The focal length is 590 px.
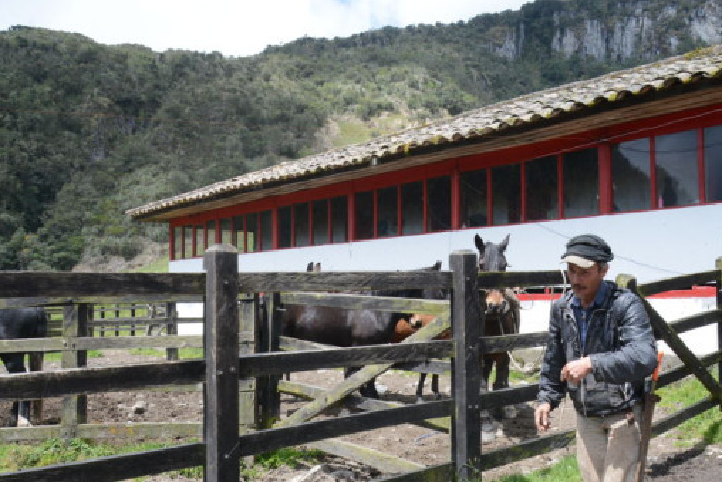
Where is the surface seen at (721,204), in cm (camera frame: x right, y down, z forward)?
(532, -55, 854)

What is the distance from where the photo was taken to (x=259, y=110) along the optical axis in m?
62.6

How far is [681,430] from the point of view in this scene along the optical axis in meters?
5.55

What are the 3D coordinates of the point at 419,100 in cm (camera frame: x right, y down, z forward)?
(672, -1593, 6720)

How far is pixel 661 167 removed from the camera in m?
9.41

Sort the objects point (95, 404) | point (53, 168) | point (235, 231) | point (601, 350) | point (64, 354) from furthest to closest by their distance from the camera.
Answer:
point (53, 168) > point (235, 231) > point (95, 404) > point (64, 354) > point (601, 350)

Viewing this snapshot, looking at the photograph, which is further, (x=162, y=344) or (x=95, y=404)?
(x=95, y=404)

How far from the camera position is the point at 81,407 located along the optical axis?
5891mm

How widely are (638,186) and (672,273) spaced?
1.61 meters

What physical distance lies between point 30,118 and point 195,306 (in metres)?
45.1

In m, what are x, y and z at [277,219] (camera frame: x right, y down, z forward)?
(-2.52, -0.64, 18.08)

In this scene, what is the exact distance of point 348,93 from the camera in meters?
70.3

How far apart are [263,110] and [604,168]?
5598cm

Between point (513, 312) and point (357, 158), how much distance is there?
5.92m

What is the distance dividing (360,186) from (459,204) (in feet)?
11.1

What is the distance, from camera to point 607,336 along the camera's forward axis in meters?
2.91

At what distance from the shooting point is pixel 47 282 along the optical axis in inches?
103

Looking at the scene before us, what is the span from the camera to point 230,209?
20151 mm

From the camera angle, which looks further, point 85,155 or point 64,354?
point 85,155

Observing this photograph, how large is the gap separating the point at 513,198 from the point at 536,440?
774 centimetres

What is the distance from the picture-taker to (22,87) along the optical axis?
190 feet

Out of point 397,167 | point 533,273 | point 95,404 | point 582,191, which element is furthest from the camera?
point 397,167

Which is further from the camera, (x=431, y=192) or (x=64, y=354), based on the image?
(x=431, y=192)
